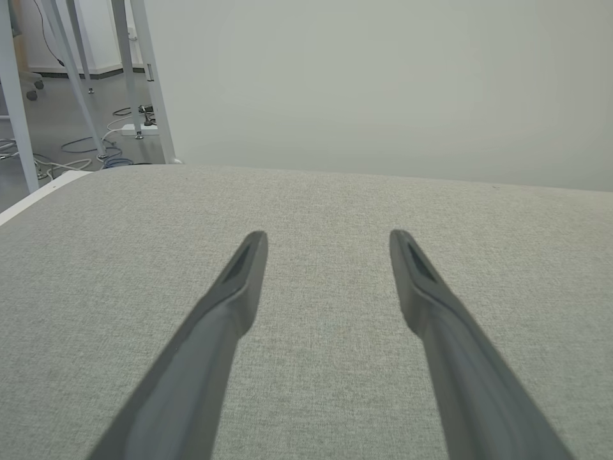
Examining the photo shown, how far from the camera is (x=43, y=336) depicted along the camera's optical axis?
0.227m

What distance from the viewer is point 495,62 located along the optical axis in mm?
543

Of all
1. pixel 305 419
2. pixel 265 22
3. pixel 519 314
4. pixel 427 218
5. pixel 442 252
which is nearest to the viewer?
pixel 305 419

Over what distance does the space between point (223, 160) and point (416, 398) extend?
2.229 feet

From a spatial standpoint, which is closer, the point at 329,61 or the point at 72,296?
the point at 72,296

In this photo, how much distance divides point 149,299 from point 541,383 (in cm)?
29.3

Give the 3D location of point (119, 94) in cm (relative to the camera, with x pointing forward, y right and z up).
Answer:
(237.6, -143.9, 105.1)

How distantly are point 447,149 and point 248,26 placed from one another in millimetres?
474

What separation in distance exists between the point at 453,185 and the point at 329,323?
32.3cm

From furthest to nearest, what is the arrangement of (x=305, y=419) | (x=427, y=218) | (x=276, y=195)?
1. (x=276, y=195)
2. (x=427, y=218)
3. (x=305, y=419)

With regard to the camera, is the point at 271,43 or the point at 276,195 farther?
the point at 271,43

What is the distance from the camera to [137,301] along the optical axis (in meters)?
0.253

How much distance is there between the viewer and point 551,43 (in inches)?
20.07

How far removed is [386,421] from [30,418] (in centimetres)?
21.3

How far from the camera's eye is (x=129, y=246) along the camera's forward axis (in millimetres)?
309

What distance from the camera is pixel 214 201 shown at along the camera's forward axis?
378 millimetres

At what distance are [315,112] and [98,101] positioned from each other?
90.55 inches

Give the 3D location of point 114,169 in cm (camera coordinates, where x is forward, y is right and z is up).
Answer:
(48.4, -29.7, 9.4)

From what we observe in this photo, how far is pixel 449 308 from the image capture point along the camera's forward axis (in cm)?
7.3

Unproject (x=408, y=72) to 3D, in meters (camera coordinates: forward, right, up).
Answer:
(0.576, 0.196, 0.303)

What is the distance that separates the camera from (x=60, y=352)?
0.713 feet

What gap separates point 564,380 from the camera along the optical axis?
203mm

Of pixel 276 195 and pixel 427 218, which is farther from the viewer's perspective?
pixel 276 195
